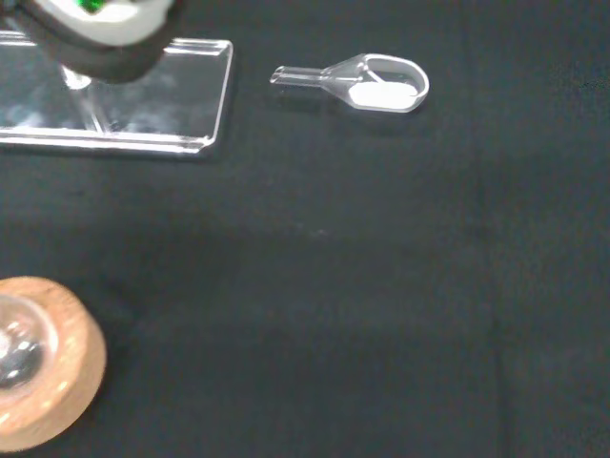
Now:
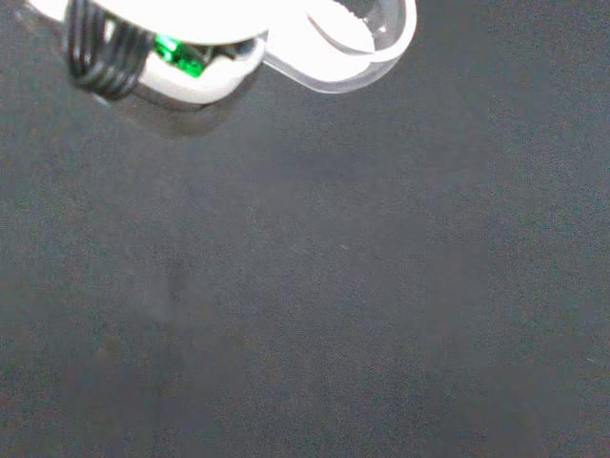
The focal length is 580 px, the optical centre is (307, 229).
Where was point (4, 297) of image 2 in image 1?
[392, 217]
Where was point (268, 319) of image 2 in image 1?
[546, 219]
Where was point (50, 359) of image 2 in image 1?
[424, 246]
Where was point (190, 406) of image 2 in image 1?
[508, 268]
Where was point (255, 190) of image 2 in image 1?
[520, 145]
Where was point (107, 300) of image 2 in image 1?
[446, 215]
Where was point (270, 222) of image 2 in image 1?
[534, 163]
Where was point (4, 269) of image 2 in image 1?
[388, 204]
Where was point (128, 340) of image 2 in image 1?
[463, 235]
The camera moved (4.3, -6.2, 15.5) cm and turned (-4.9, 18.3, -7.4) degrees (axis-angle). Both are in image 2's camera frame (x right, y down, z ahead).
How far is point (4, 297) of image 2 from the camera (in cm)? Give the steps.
Match in image 1: (392, 217)
Lens distortion: small
Without the rotation = (392, 217) rotated by (4.9, -18.3, 7.4) degrees = (210, 166)
Shift in x = 210 - 4 = 206 px
Pixels from centre = 210 - 307 = -97 px
Depth = (focal length × move right - pixels from centre × move ahead) / shift = (580 × 4.3 - (-97) × 15.5) / 206 = (2494 - (-1503.5)) / 206 = 3997.5 / 206 = 19.4 cm
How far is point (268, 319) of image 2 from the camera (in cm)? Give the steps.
Match in image 1: (546, 219)
Lens distortion: small
Without the rotation = (546, 219) rotated by (4.9, -18.3, 7.4) degrees = (352, 189)
Shift in y = 189 - 319 = -130 px
Pixels from centre = 189 - 229 = -40 px
Depth = (focal length × move down - pixels from centre × move ahead) / shift = (580 × (-6.2) - (-40) × 15.5) / (-130) = (-3596 - (-620)) / (-130) = -2976 / (-130) = 22.9 cm
